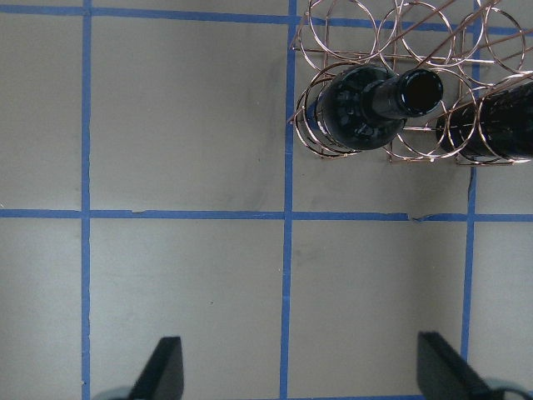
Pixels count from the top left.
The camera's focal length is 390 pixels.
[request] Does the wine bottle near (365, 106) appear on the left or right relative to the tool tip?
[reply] right
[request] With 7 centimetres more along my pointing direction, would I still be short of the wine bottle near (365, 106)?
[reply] yes
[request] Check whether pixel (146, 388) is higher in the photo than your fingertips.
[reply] no
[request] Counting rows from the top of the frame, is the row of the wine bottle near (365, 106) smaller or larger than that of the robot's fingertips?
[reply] smaller
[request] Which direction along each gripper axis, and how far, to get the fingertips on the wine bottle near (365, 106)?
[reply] 5.9 centimetres to the right, 11.6 centimetres up and 13.6 centimetres forward
